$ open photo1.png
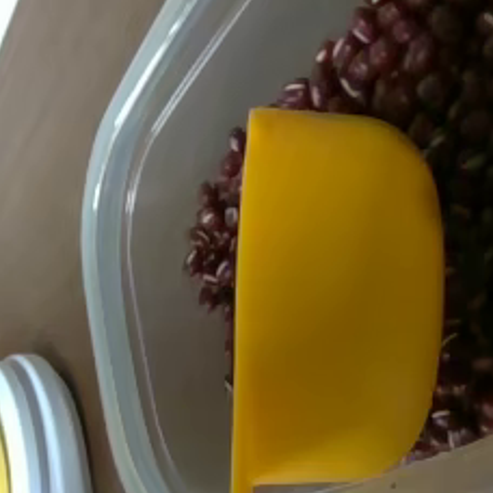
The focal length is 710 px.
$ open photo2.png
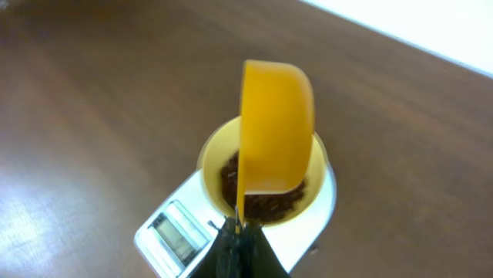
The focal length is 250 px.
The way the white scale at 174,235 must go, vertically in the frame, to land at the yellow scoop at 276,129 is up.
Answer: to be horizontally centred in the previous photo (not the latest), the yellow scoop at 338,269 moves left.
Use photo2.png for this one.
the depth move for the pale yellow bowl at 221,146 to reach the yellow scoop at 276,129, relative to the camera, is closer
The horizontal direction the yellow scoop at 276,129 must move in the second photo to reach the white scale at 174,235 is left.
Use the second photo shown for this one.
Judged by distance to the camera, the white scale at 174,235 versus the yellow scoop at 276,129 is farther.
